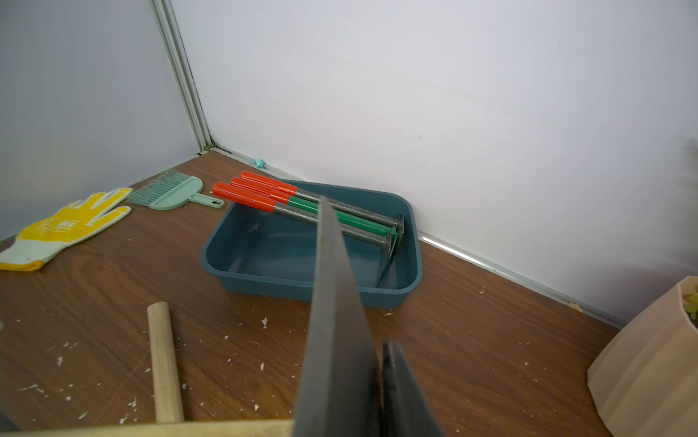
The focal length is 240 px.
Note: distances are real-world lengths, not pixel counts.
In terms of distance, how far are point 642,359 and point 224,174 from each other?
0.860 metres

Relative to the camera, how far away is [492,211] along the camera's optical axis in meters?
0.472

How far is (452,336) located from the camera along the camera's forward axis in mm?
401

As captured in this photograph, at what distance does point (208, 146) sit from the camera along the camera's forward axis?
76.4 cm

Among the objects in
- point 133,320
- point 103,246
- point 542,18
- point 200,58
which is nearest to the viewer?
point 542,18

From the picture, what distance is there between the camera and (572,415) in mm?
331

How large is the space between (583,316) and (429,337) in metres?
0.301

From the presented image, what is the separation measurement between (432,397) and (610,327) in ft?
1.191

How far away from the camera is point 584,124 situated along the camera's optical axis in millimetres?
342

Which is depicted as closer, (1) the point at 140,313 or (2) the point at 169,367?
(2) the point at 169,367

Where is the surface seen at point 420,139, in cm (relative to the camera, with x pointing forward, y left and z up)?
(46.5, -11.4, 14.4)

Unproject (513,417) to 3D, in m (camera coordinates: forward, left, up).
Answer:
(0.324, -0.202, -0.244)

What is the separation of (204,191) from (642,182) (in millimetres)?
838

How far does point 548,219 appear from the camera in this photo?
430 millimetres

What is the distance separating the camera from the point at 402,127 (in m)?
0.469

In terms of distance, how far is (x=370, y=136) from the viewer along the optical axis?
20.12 inches

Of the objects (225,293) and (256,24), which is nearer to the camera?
(225,293)

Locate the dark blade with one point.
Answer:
(332, 321)
